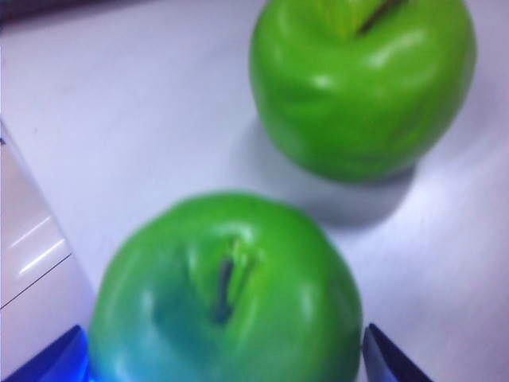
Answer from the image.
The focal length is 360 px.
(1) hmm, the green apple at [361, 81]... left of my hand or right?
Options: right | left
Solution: right
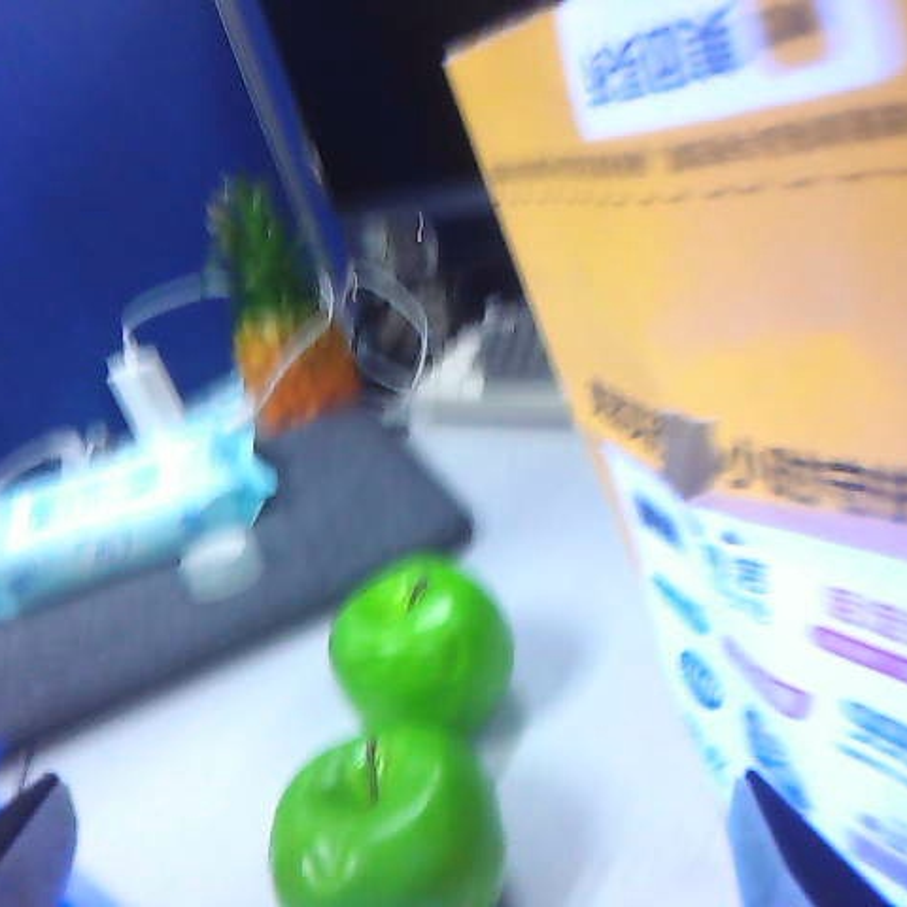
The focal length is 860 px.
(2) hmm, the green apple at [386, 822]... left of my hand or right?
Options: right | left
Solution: left
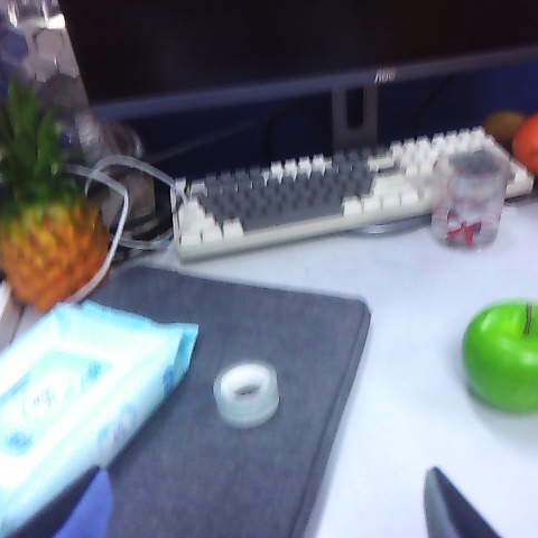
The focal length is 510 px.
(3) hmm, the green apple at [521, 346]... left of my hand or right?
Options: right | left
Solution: right
